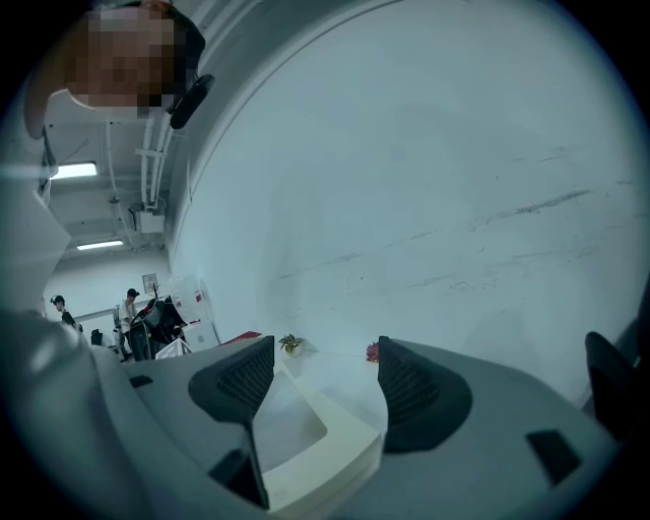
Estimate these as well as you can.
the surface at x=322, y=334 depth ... 49.9 cm
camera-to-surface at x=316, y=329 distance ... 51.0 cm
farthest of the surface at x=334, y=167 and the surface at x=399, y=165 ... the surface at x=334, y=167
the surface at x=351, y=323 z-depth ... 43.2 cm
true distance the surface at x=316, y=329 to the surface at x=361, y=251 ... 31.6 cm
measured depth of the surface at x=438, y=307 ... 30.1 cm
